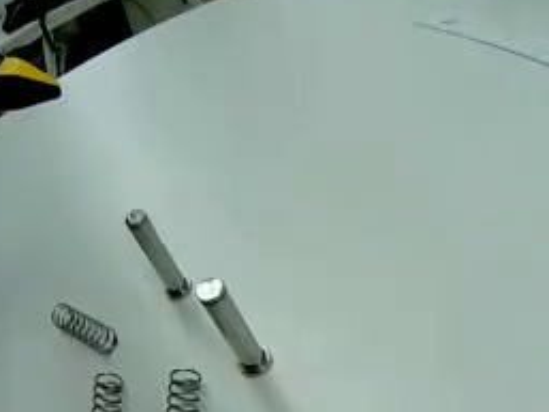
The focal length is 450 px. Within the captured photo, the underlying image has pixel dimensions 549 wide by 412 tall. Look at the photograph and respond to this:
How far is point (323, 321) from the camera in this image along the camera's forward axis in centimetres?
21.5

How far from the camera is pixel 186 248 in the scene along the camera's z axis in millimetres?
283

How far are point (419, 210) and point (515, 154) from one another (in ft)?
0.287

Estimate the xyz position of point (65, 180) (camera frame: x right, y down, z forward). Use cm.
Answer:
(-20.6, -2.9, 40.6)

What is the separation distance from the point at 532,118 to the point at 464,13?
0.266 meters

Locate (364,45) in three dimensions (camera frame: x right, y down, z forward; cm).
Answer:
(9.0, -17.6, 46.1)

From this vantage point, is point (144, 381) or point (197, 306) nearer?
point (144, 381)

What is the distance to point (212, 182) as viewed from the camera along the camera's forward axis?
12.95 inches

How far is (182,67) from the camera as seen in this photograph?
542 mm

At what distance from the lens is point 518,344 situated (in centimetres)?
17.4

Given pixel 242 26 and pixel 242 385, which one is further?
pixel 242 26

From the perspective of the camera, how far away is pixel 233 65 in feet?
1.635

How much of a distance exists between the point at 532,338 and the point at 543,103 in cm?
22.7

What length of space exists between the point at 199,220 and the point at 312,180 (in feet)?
0.264

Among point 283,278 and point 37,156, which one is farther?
point 37,156

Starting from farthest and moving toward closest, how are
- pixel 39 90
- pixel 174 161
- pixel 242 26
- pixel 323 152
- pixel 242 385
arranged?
1. pixel 242 26
2. pixel 174 161
3. pixel 323 152
4. pixel 39 90
5. pixel 242 385

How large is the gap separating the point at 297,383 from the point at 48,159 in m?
0.401

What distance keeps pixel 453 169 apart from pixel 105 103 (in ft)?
1.405

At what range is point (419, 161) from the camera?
0.949 ft

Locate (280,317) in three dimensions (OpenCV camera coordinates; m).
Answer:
(0.002, 0.056, 0.224)

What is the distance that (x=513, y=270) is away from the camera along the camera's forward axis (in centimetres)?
20.5

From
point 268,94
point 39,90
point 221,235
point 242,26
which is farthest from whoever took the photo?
point 242,26

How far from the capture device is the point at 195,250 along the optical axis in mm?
278
